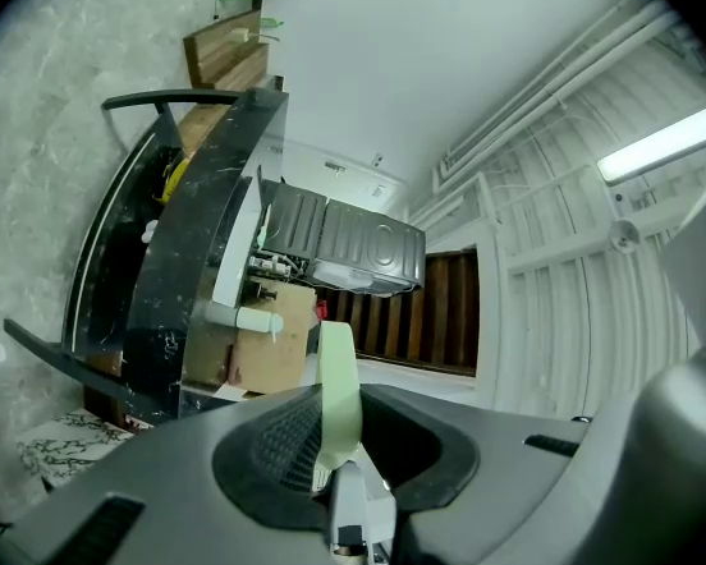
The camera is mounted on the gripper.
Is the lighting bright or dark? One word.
Bright

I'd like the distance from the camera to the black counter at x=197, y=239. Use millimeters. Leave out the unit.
341

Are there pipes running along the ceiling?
Yes, white pipes.

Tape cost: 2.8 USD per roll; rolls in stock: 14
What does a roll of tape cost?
2.8 USD per roll

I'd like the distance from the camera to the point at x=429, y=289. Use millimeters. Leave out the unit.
2257

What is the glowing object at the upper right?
It is a long ceiling light.

